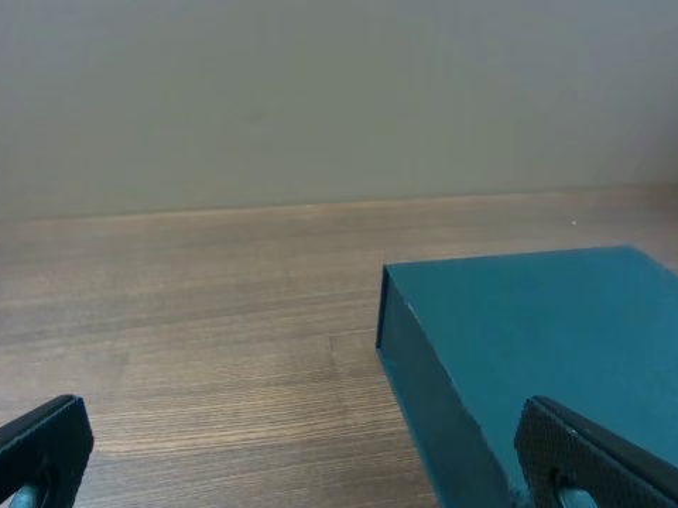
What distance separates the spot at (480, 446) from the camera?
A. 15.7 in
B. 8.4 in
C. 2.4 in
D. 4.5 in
B. 8.4 in
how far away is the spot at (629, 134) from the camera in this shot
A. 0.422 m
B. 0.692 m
B. 0.692 m
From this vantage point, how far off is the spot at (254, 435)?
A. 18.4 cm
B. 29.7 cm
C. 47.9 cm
B. 29.7 cm
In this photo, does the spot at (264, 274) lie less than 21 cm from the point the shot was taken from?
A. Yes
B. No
B. No
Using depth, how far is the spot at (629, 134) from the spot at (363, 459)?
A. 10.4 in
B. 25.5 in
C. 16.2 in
B. 25.5 in
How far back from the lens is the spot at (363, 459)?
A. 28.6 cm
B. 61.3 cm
A. 28.6 cm
